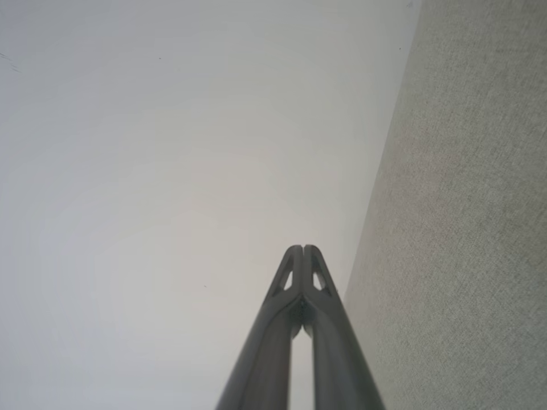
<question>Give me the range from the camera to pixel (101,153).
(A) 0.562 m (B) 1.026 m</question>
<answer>A</answer>
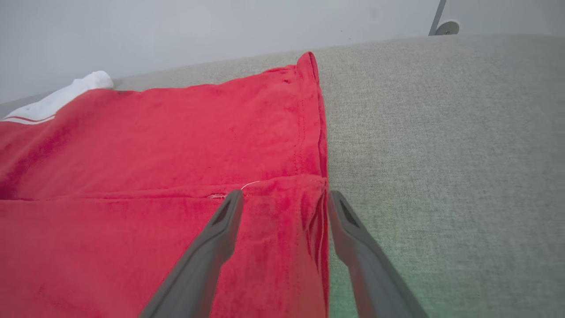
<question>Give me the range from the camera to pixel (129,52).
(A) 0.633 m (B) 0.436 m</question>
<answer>B</answer>
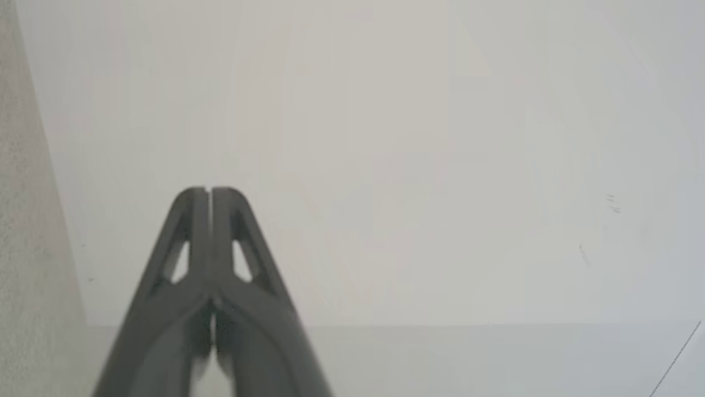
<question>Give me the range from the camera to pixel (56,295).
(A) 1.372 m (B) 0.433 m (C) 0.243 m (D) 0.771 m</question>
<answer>B</answer>
